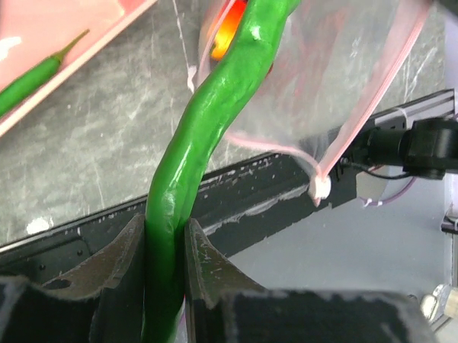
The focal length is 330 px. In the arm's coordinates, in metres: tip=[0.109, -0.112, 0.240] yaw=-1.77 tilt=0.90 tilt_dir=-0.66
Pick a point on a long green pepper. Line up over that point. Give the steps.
Long green pepper: pixel (225, 91)
Spot straight below the gripper: (70, 178)
Offset right in the image ≈ 0.018 m
Offset up in the image ≈ 0.058 m
Image right, in the arm's axes = (cos(yaw), sin(yaw)) = (cos(-1.77), sin(-1.77)) = (-0.198, -0.980)
Image up, in the arm's axes = (-sin(yaw), cos(yaw)) = (0.980, -0.198)
Move = offset right * image right + offset up * image up = 0.018 * (-0.198, -0.980) + 0.058 * (0.980, -0.198) = (0.053, -0.029) m
Goal = tip + move = (0.109, -0.112) + (0.053, -0.029) = (0.162, -0.141) m
Length of the move = sqrt(0.053^2 + (-0.029)^2) = 0.060 m
Lined up before moving (within 0.02 m)? 0.060 >= 0.02, so no
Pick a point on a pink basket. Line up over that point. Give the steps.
Pink basket: pixel (37, 26)
Spot straight below the gripper: (70, 178)
Offset right in the image ≈ -0.029 m
Offset up in the image ≈ 0.150 m
Image right, in the arm's axes = (cos(yaw), sin(yaw)) = (cos(-1.77), sin(-1.77)) = (-0.198, -0.980)
Image up, in the arm's axes = (-sin(yaw), cos(yaw)) = (0.980, -0.198)
Move = offset right * image right + offset up * image up = -0.029 * (-0.198, -0.980) + 0.150 * (0.980, -0.198) = (0.153, -0.001) m
Goal = tip + move = (0.109, -0.112) + (0.153, -0.001) = (0.262, -0.113) m
Length of the move = sqrt(0.153^2 + (-0.001)^2) = 0.153 m
Lined up before moving (within 0.02 m)? 0.153 >= 0.02, so no
